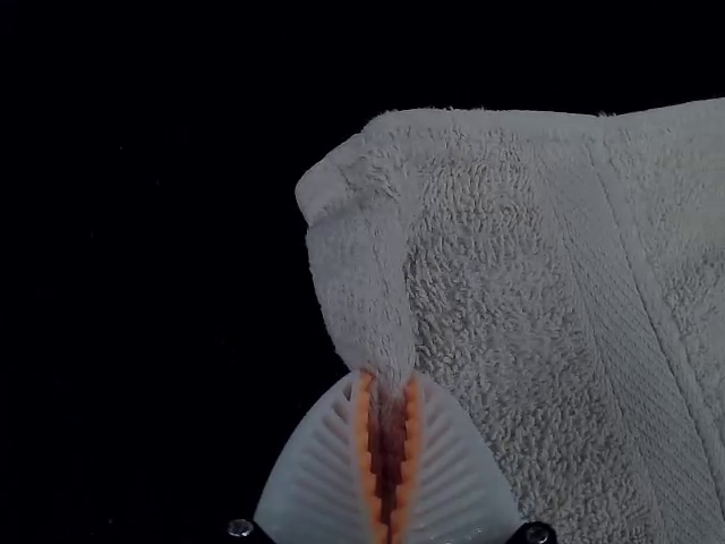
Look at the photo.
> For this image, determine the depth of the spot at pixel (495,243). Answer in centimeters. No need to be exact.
Looks like 14 cm.
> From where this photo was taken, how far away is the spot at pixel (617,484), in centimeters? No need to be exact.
The camera is 12 cm from the spot at pixel (617,484).
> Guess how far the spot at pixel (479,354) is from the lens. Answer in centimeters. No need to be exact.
I'd say 14 cm.
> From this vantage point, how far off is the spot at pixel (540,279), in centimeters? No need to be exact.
Roughly 14 cm from the viewpoint.
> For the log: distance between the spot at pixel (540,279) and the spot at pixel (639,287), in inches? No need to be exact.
Just about 1 in.
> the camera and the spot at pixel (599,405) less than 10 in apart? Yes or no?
Yes
